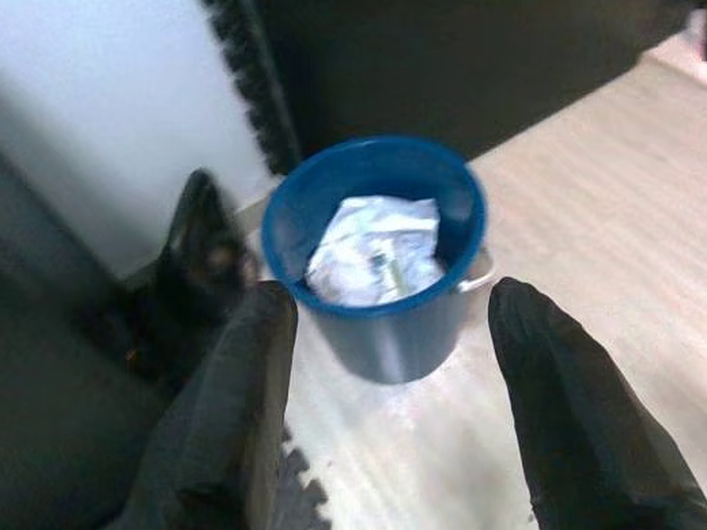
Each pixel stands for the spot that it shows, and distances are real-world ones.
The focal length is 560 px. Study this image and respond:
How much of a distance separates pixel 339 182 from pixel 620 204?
1.708ft

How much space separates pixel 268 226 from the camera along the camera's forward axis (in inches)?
28.55

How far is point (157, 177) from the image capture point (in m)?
0.892

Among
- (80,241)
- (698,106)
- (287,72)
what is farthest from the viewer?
(698,106)

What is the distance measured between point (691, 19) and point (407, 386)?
104.8 cm

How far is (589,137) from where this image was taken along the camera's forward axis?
1.092 meters

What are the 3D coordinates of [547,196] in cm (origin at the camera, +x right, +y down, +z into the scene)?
(35.1, -12.5, 101.7)

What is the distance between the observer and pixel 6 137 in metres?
0.733

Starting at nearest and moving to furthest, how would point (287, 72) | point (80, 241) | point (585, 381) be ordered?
point (585, 381) → point (287, 72) → point (80, 241)

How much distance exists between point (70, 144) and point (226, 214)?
271mm

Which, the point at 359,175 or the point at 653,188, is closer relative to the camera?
the point at 359,175

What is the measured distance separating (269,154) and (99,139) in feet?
0.900

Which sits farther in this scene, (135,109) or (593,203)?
(593,203)

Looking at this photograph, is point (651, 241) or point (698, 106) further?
point (698, 106)

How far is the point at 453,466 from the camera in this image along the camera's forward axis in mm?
778

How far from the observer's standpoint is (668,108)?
44.05 inches

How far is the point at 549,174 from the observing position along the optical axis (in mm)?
1047

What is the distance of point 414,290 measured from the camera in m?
0.791

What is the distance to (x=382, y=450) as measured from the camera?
804mm

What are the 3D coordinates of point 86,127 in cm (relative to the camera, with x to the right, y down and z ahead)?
(-38.4, -19.8, 77.8)

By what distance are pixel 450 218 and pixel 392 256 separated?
9.8 cm

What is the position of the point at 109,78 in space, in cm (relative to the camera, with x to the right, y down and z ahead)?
(-33.8, -25.9, 74.9)

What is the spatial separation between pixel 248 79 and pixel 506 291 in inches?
31.41
